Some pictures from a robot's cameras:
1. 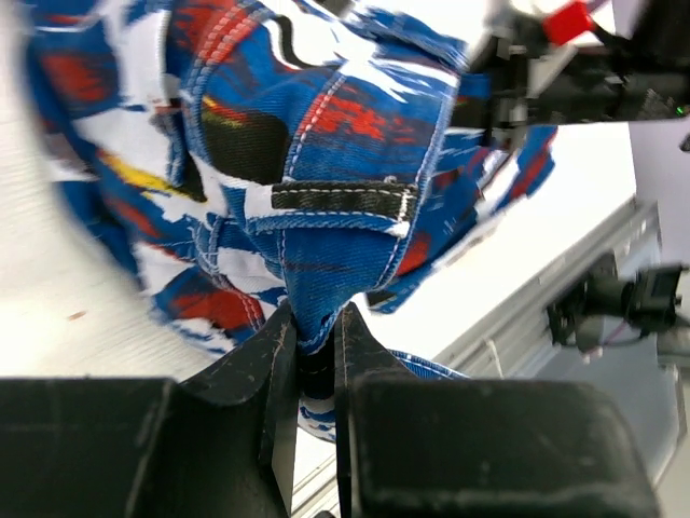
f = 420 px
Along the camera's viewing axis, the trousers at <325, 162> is eleven centimetres out.
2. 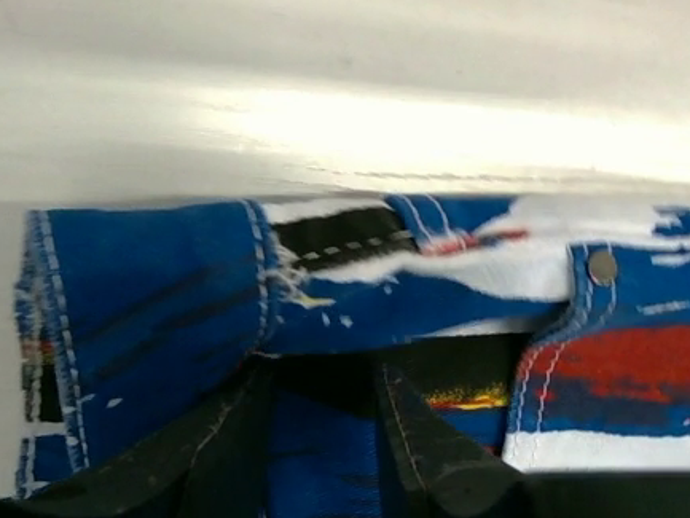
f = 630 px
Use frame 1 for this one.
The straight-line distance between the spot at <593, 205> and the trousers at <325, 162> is sixty-nine centimetres.
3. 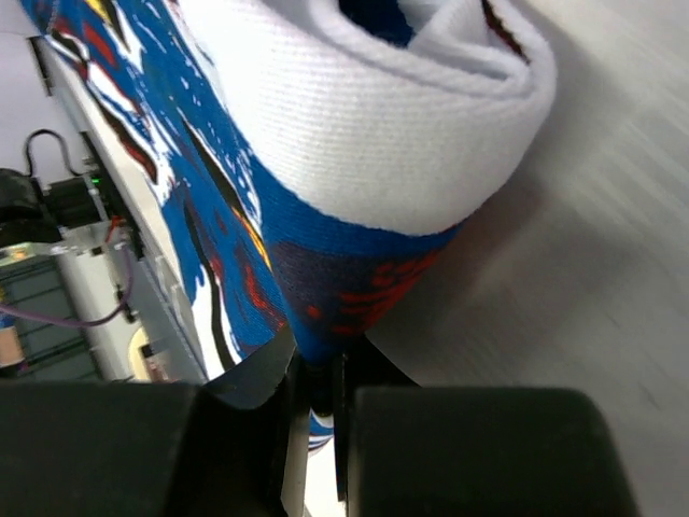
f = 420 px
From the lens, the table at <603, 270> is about seven centimetres away.
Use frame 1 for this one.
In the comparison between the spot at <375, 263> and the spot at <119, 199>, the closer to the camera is the spot at <375, 263>.
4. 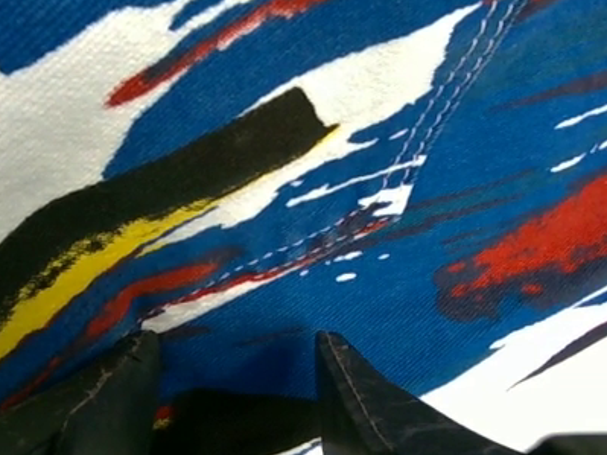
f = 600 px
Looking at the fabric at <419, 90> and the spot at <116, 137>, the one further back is the fabric at <419, 90>.
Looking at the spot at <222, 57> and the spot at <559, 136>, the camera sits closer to the spot at <222, 57>.
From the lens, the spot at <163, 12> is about eight centimetres away.
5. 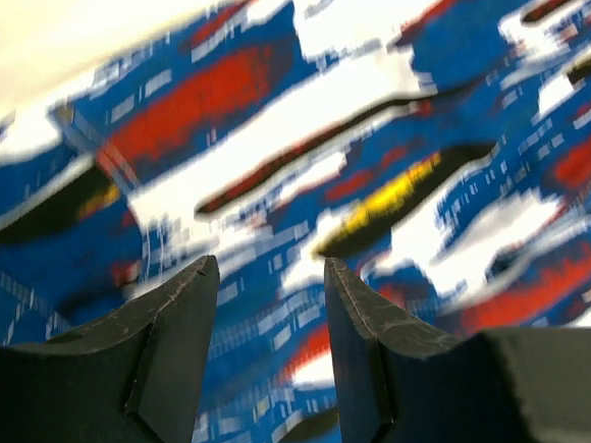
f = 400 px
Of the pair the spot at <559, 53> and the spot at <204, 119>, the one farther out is the spot at <559, 53>.
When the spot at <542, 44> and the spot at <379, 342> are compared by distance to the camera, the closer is the spot at <379, 342>.
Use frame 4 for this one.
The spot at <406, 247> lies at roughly sixteen centimetres from the camera.
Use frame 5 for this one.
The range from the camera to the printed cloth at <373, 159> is twenty-four centimetres.
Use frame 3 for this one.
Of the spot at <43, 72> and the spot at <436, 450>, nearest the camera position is the spot at <436, 450>.
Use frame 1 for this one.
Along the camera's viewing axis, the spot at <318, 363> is twelve centimetres out.
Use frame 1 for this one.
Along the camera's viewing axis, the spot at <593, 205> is sixty-six centimetres out.
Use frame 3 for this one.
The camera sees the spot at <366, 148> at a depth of six centimetres.
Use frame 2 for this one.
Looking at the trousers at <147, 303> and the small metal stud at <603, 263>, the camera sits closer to the trousers.
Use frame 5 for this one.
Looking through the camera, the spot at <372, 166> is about twenty-four centimetres away.
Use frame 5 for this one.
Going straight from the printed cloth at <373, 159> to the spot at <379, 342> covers eighteen centimetres.
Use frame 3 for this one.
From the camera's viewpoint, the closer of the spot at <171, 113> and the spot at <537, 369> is the spot at <537, 369>.
